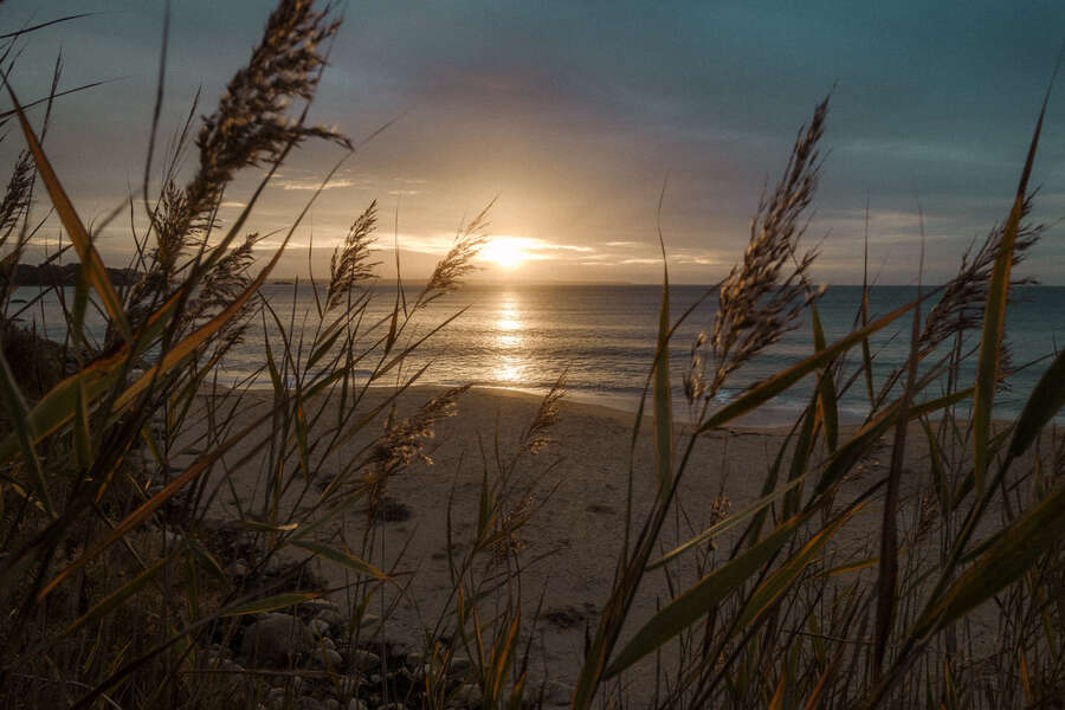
I need the actual distance from the surface at (263, 96) to the rock at (276, 640), not the on-screen one. (in feet) Roughly is fine. Digits only. 9
Do you think the rock at (276, 640) or the surface at (265, 76) is closer to the camera? surface at (265, 76)
Estimate how far from the lens the surface at (756, 591) is. (in feet) Roughly is fine. Digits only. 4
